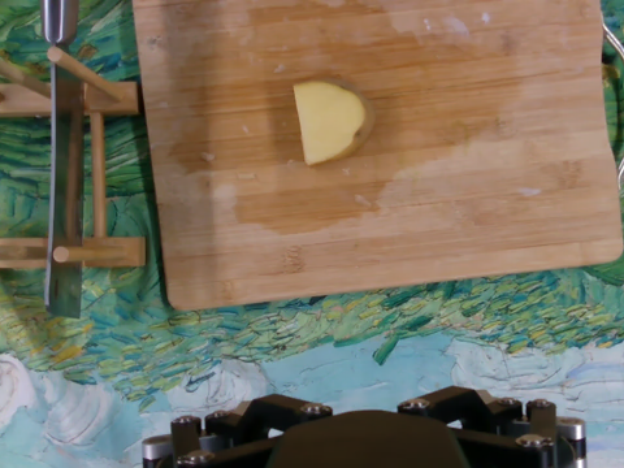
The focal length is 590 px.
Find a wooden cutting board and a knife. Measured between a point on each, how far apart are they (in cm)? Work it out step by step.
Wooden cutting board: at (473, 190), depth ≈ 43.2 cm
Knife: at (57, 34), depth ≈ 34.8 cm
Difference across the image ≈ 27.4 cm
Depth difference = 43.2 - 34.8 = 8.4 cm
Distance = sqrt(difference across the image^2 + depth difference^2) = sqrt(27.4^2 + 8.4^2) = 28.7 cm
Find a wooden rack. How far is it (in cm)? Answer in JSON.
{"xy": [20, 98], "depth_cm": 42.7}
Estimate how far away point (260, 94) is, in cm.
42.6
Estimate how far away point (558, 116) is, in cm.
43.1
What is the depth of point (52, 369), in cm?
43.8
